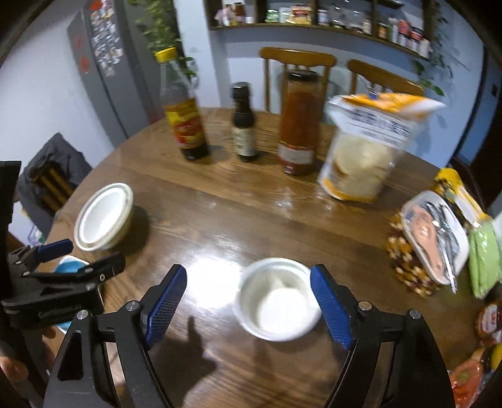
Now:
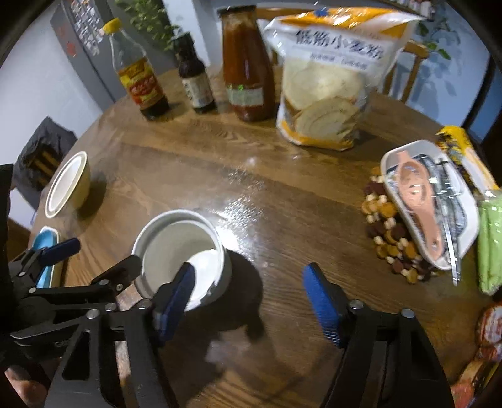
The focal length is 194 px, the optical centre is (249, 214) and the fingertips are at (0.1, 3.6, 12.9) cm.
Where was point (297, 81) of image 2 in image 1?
[347, 151]
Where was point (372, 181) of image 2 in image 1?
[393, 227]
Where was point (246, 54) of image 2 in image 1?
[303, 119]
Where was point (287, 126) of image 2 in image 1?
[331, 184]
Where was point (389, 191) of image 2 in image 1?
[407, 235]
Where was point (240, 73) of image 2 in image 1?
[294, 134]
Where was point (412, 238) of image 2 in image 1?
[422, 265]
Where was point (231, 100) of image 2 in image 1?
[281, 156]
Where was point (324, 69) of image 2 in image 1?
[368, 143]
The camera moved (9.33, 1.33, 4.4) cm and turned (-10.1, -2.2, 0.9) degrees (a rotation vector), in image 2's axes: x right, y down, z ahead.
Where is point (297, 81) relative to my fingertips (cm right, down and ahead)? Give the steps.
Match in image 1: (347, 151)
Lens distortion: too large to triangulate
Depth by eye ≈ 16.6 cm
Right of the camera ≈ 5.1 cm
Down from the camera ≈ -14.1 cm
Offset = (right, down, depth) − fingertips = (5.1, -14.1, 16.6) − (0.1, 3.6, 12.9) = (5.0, -17.7, 3.7) cm
Between the fingers? no
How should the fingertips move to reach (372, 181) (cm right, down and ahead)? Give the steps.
Match in image 1: (393, 227)
Lens distortion: too large to triangulate
Depth by eye ≈ 19.7 cm
Right of the camera ≈ 14.9 cm
Down from the camera ≈ -4.0 cm
Offset = (right, down, depth) − fingertips = (14.9, -4.0, 19.7) − (0.1, 3.6, 12.9) = (14.8, -7.6, 6.8) cm
Between the fingers? no
